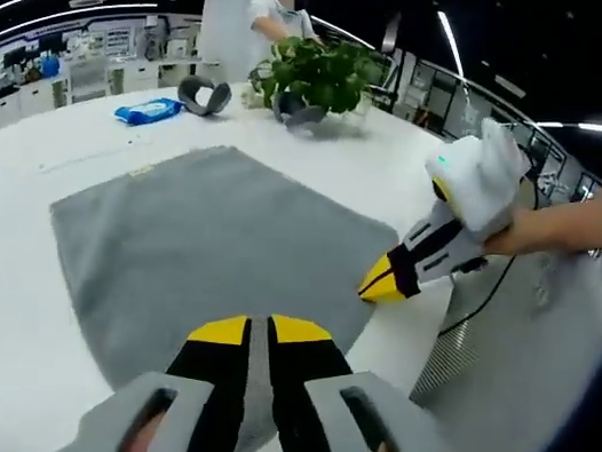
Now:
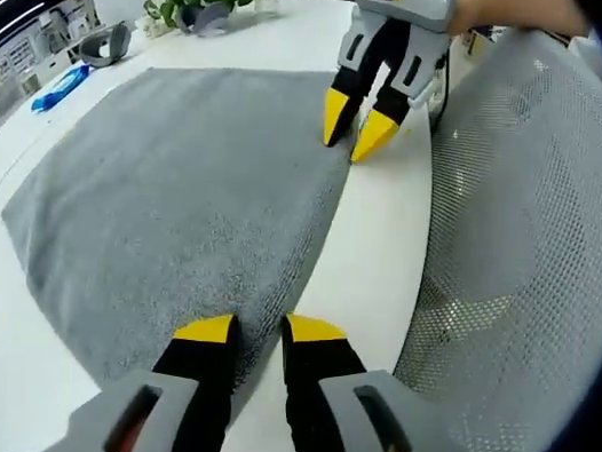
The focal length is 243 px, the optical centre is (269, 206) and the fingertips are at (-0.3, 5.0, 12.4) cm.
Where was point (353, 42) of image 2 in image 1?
[420, 228]
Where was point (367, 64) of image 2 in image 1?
[419, 249]
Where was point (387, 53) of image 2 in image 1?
[434, 244]
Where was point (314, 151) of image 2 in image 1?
[351, 299]
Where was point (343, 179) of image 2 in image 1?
[364, 325]
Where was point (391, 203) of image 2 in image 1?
[393, 350]
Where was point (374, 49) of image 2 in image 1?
[430, 239]
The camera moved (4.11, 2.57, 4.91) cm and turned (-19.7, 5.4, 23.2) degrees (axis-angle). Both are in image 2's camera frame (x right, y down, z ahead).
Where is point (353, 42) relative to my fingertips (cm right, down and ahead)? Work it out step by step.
Same point in image 1: (420, 228)
Lens distortion: too large to triangulate
Depth ≈ 15.8 cm
Right of the camera ≈ 6.9 cm
Down from the camera ≈ -13.4 cm
From the fingertips = (right, down, depth) - fingertips = (6.9, -13.4, 15.8) - (-0.3, 5.0, 12.4) = (7.2, -18.4, 3.4) cm
Would the fingertips close on that exact spot? no
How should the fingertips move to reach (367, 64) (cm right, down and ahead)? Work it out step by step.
Same point in image 1: (419, 249)
Lens distortion: too large to triangulate
Depth ≈ 16.2 cm
Right of the camera ≈ 8.1 cm
Down from the camera ≈ -11.6 cm
From the fingertips = (right, down, depth) - fingertips = (8.1, -11.6, 16.2) - (-0.3, 5.0, 12.4) = (8.4, -16.6, 3.8) cm
Would the fingertips close on that exact spot? no
